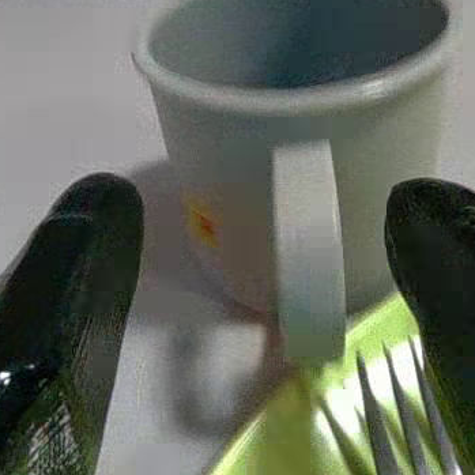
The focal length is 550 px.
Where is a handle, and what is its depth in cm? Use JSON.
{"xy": [309, 252], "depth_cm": 10.4}
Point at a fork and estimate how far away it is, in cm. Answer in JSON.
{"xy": [384, 452], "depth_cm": 11.9}
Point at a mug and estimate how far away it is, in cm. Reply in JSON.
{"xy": [294, 45], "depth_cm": 18.4}
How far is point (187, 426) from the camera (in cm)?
13.7
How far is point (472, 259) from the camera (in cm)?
7.1
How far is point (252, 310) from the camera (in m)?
0.161
